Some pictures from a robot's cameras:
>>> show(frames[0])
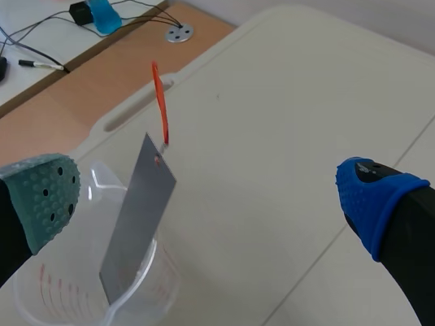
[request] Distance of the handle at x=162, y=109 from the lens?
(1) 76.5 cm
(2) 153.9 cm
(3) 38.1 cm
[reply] (3)
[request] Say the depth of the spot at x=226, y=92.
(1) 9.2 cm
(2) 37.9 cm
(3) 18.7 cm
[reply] (2)
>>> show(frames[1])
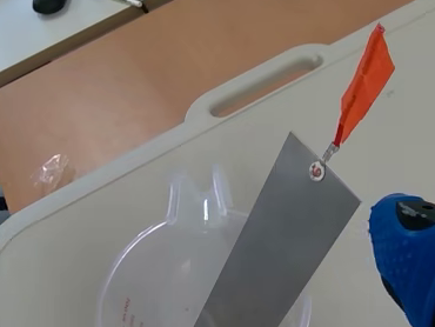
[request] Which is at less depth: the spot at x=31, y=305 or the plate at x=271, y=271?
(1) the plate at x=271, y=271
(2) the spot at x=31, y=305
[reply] (1)
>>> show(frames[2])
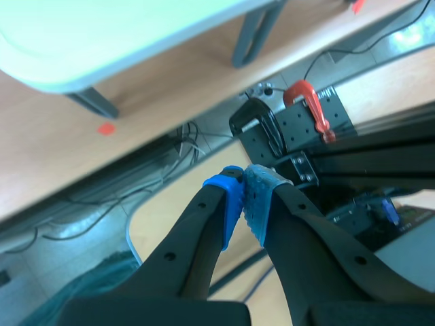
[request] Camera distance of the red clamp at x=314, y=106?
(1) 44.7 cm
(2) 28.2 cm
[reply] (1)
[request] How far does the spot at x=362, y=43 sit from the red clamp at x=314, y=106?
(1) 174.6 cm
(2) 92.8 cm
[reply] (2)
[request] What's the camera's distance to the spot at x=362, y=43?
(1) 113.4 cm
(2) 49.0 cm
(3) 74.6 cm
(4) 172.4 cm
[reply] (1)
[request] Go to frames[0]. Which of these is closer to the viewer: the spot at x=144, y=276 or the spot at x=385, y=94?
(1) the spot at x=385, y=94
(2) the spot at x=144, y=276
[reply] (2)
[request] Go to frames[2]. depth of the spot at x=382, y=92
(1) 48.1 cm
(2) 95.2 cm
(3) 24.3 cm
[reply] (1)
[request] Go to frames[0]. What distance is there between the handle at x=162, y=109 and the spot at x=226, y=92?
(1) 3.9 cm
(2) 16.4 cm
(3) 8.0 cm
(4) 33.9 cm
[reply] (3)
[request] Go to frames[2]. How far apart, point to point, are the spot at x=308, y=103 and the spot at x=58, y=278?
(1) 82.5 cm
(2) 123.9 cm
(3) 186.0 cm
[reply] (2)
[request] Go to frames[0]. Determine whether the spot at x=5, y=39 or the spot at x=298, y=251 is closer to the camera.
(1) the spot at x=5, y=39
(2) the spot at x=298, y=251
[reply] (2)
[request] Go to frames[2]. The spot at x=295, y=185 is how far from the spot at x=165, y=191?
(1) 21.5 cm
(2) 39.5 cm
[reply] (1)
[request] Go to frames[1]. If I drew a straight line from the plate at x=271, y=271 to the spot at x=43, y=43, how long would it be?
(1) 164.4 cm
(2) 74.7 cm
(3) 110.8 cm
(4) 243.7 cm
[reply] (2)
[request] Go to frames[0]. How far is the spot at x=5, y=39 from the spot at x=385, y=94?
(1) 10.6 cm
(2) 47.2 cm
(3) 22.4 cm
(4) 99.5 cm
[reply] (4)
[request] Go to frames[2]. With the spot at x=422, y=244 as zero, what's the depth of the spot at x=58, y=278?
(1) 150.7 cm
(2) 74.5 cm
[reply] (2)
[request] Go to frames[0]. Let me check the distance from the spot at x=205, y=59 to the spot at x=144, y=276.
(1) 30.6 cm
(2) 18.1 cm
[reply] (1)
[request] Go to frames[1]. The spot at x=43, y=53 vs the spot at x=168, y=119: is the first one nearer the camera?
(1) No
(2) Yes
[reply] (1)
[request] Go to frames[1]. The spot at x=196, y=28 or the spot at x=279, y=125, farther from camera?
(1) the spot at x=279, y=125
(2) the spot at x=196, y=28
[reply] (2)
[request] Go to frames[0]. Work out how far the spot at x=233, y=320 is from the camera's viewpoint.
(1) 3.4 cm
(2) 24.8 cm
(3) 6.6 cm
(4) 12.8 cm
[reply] (2)
